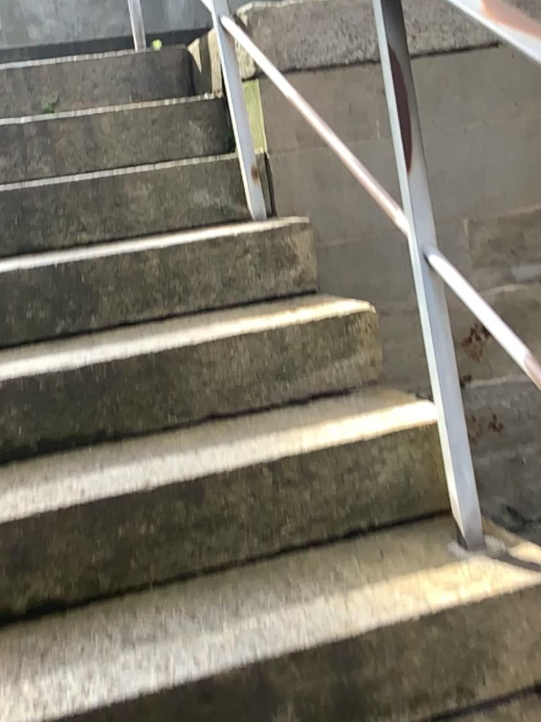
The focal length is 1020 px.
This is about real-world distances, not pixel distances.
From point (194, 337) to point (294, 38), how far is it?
3.16 feet

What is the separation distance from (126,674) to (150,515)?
303 mm

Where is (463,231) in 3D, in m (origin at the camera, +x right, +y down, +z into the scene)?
(0.51, -0.35, 2.73)

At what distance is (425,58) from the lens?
2649 mm

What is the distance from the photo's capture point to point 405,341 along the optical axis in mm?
2634

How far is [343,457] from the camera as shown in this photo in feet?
5.64

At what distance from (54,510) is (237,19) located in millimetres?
1458

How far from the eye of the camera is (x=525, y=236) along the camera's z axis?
279cm

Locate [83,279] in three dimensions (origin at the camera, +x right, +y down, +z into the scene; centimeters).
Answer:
(-40, -18, 219)

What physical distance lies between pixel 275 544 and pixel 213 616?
0.23 metres

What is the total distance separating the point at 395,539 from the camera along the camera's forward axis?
5.71ft

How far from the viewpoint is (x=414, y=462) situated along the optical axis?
1769 millimetres

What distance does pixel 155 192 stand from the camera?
256cm

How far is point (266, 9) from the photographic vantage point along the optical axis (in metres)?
2.53

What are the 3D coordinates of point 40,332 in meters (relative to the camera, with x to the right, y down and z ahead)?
(-0.48, -0.06, 2.11)

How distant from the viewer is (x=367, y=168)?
2.61 m

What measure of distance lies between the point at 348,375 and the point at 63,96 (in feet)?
4.87
